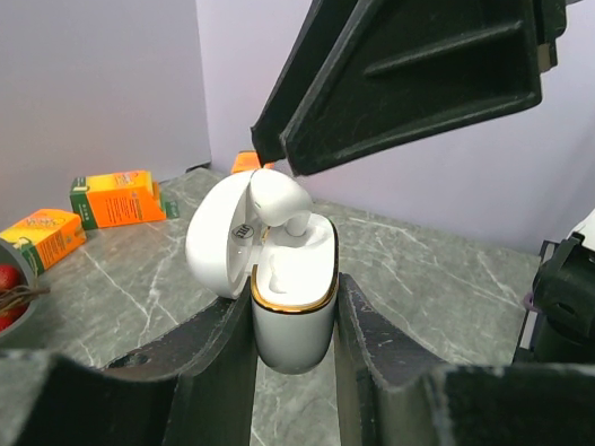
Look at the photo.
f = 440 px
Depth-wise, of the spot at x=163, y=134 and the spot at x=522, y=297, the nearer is the spot at x=522, y=297.
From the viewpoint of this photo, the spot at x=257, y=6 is 804 mm away.
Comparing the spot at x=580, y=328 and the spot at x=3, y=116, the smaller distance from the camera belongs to the spot at x=580, y=328.
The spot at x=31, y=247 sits 609 mm from the camera.
